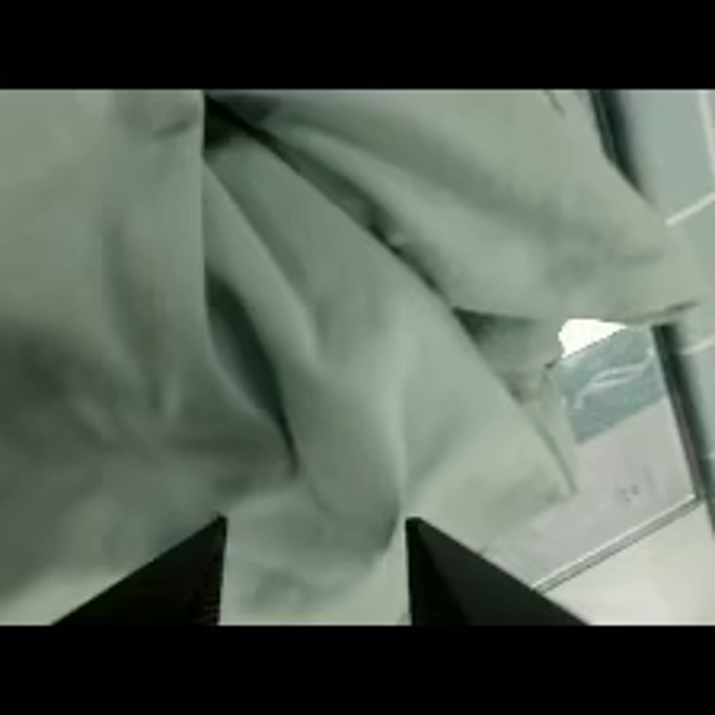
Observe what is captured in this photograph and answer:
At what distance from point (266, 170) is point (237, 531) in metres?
0.103

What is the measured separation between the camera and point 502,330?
230mm

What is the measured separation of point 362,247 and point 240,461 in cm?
6.7

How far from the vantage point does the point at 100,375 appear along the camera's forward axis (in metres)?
0.189

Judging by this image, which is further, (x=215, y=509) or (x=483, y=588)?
(x=215, y=509)

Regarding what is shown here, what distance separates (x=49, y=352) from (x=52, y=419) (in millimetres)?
19

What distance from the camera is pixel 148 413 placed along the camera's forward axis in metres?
0.194

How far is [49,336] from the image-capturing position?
0.183 m

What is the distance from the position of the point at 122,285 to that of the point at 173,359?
22mm

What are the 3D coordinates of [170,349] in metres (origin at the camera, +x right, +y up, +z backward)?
(-0.036, 0.012, -0.187)

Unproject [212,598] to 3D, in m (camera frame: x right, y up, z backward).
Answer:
(-0.024, -0.048, -0.175)

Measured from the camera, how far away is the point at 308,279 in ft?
0.618

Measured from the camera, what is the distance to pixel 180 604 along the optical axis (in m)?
0.145

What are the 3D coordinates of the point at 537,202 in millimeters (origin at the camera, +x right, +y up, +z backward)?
(61, 52, -195)

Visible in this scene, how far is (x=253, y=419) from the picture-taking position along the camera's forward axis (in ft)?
0.652

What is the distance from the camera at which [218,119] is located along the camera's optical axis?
18.0 cm

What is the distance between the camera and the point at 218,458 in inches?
7.99

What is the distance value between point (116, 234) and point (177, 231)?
0.015 meters
